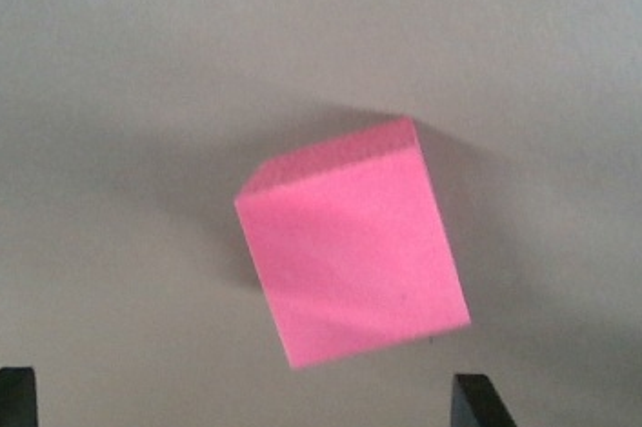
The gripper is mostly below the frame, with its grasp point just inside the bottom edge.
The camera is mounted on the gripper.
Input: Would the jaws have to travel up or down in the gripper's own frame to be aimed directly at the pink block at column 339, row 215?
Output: The gripper should go up.
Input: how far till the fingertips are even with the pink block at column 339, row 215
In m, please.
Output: 0.057 m ahead.
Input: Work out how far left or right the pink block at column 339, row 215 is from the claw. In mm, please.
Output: 26 mm right, approximately.
